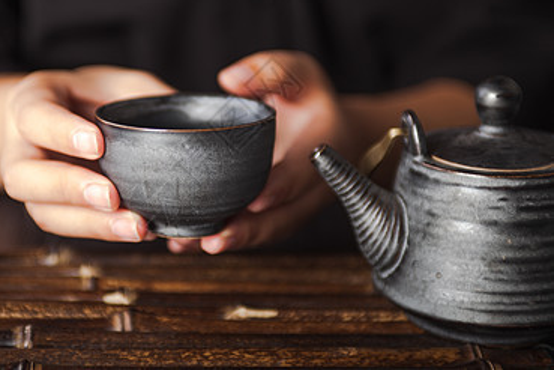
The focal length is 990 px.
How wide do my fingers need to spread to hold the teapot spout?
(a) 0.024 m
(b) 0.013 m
a
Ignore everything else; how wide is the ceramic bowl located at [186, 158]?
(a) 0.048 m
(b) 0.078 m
b
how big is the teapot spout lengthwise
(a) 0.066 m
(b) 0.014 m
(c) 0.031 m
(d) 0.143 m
a
